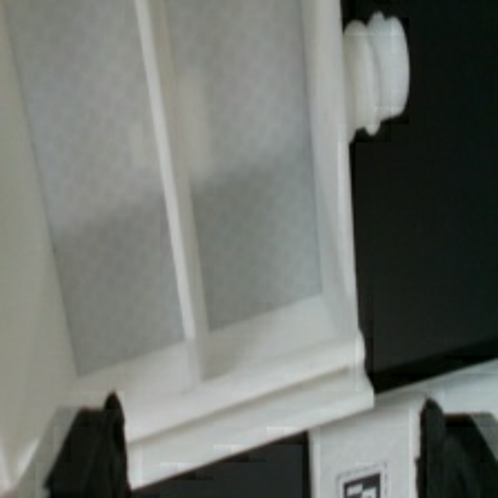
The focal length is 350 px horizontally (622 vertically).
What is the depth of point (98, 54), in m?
0.152
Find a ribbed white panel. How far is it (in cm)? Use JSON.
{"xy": [212, 223], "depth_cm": 16.6}
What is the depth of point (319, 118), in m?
0.146
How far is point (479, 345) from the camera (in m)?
0.191
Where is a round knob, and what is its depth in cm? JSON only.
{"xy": [379, 67], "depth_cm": 12.5}
